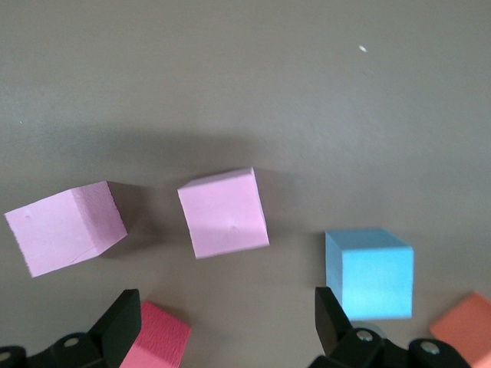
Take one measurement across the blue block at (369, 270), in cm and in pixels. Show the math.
Physical size ≈ 8.1 cm
Opposite edges: (369, 229), (369, 319)
Apparent size = 319 − 229 = 90 px
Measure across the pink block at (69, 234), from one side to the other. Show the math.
Physical size ≈ 6.0 cm
Opposite edges: (55, 195), (80, 262)
Apparent size = √((80 − 55)² + (262 − 195)²) = 72 px
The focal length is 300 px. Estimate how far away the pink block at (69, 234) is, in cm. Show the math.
Distance from the camera = focal length × physical size / apparent size = 300 × 6.0 / 72 = 25.0 cm
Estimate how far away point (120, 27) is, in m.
0.275
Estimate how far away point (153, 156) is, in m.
0.293
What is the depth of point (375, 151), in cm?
28.5
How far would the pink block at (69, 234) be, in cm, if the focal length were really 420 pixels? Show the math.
Distance from the camera = focal length × physical size / apparent size = 420 × 6.0 / 72 = 35.0 cm
